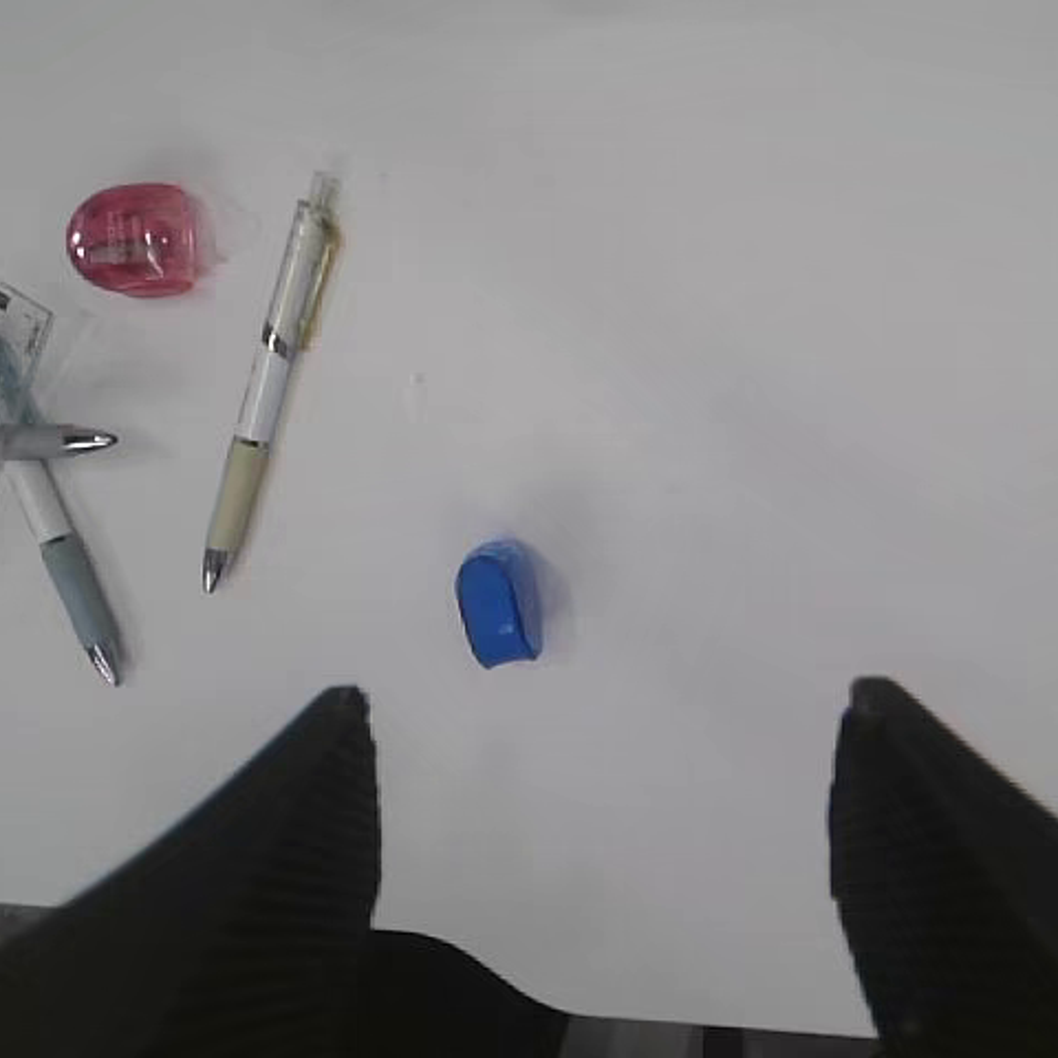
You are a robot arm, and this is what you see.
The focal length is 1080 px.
1. Which direction, right or left, would a robot push the pink sharpener seen at (x=133, y=234) to get it to the blue sharpener seen at (x=499, y=607)?
Options: right | left
right
2. Would the gripper, opening to 1.1 inches, be too small for the pink sharpener seen at (x=133, y=234)?
Options: Yes | No
Yes
3. Toward the blue sharpener seen at (x=499, y=607) in the image: is the pink sharpener seen at (x=133, y=234) moved up or down?
Options: down | up
down
